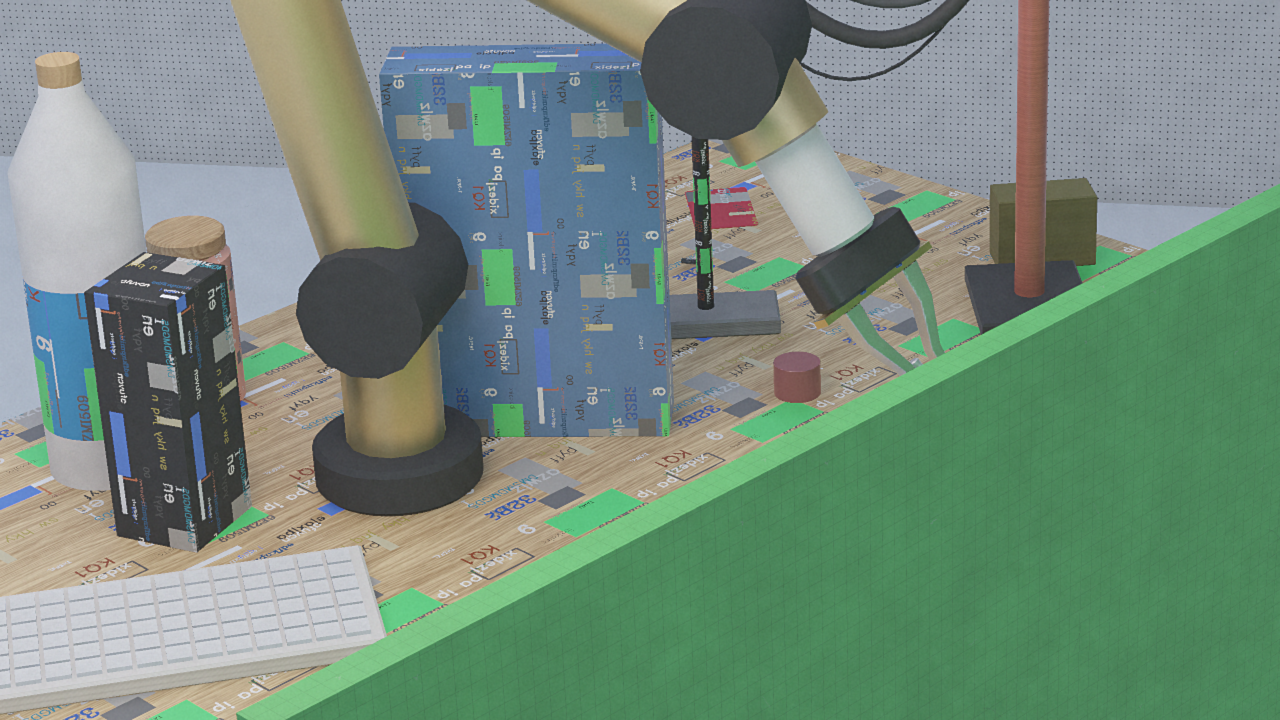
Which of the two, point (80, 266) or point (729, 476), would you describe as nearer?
point (729, 476)

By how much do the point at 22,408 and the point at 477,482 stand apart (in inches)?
92.08

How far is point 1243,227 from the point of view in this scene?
5.541 ft

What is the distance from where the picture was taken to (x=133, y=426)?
202.6 centimetres

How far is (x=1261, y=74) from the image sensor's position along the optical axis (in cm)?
468.9

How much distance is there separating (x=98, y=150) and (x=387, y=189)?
20.4 centimetres

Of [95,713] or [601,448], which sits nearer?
[95,713]

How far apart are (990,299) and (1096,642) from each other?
664 millimetres

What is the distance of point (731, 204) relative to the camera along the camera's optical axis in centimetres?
256.6

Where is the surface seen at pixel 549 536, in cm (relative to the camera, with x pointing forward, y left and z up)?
(205.0, 6.2, -12.1)

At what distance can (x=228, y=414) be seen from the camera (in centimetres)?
205.9

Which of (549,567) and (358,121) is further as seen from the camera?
(358,121)

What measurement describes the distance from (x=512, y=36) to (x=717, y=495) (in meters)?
3.57

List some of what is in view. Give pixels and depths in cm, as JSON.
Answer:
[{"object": "block", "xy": [1061, 222], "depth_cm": 240.1}, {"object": "box", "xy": [543, 232], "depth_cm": 211.4}]

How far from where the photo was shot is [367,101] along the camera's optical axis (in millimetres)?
2010

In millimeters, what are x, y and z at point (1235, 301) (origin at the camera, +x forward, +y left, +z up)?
(1705, -340, 33)

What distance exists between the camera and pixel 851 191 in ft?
6.42

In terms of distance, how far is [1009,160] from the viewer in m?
4.84
